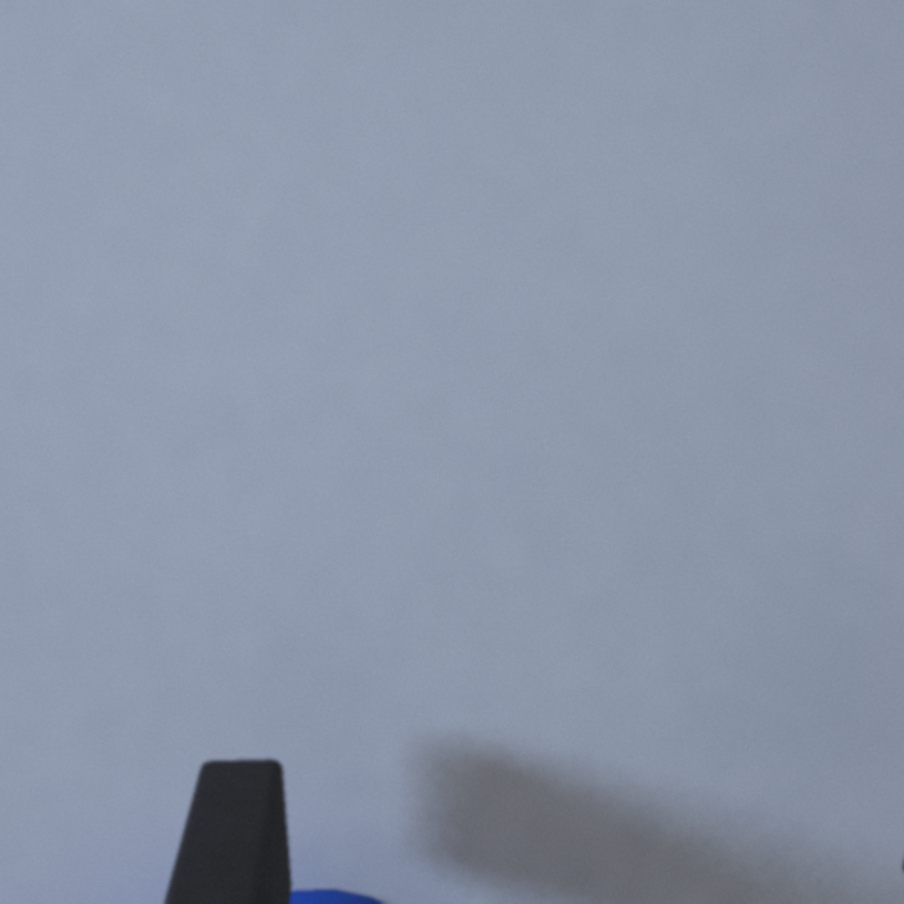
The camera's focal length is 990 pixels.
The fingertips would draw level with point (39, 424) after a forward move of 2 cm.
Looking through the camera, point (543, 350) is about 12 cm away.
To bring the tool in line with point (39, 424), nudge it left.
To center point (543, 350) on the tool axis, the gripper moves 1 cm left and 5 cm up.
